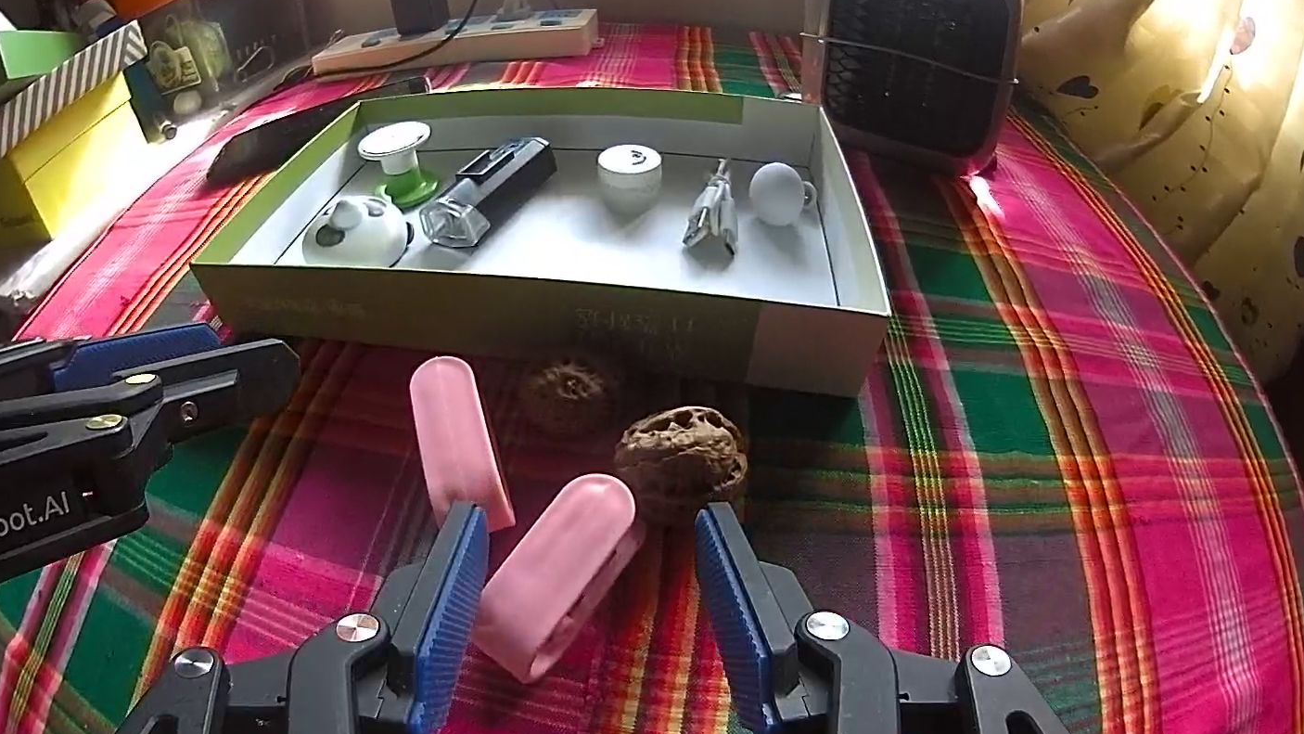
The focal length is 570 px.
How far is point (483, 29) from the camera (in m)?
0.40
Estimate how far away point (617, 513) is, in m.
0.12
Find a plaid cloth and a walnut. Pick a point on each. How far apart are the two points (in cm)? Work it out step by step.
Plaid cloth: pixel (1061, 473), depth ≈ 13.7 cm
Walnut: pixel (684, 457), depth ≈ 12.6 cm
Offset in the image plane ≈ 13.4 cm
Depth offset = 13.7 - 12.6 = 1.1 cm
Straight-line distance = √(offset in the image plane² + depth offset²) = √(13.4² + 1.1²) = 13.4 cm
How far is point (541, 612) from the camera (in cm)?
10.7
